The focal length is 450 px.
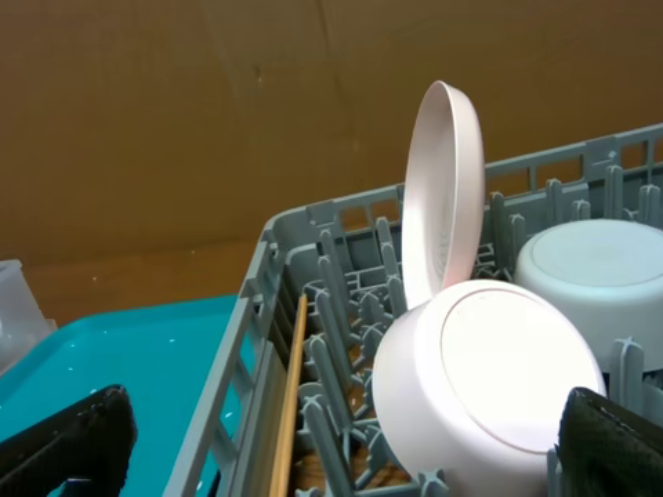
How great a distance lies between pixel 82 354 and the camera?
0.513 m

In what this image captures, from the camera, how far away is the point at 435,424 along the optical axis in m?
0.188

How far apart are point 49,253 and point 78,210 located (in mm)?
138

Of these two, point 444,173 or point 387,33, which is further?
point 387,33

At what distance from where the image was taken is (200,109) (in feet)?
2.052

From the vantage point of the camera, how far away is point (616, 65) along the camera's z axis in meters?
0.481

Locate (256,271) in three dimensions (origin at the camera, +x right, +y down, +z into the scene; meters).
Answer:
(-0.060, 0.018, 0.360)

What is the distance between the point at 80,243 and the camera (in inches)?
31.93

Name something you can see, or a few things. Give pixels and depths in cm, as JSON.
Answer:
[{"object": "chopsticks", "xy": [287, 401], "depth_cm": 33.6}]

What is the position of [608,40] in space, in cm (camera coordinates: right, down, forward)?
(30.1, -22.6, 47.2)

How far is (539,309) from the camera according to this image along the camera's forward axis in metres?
0.224

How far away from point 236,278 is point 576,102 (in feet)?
1.522

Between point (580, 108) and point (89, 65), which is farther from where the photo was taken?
point (89, 65)

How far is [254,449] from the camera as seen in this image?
10.38 inches

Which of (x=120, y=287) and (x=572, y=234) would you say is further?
(x=120, y=287)

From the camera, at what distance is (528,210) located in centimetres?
43.4

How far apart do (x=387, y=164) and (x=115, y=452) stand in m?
0.543

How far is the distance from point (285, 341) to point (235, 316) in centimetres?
10.6
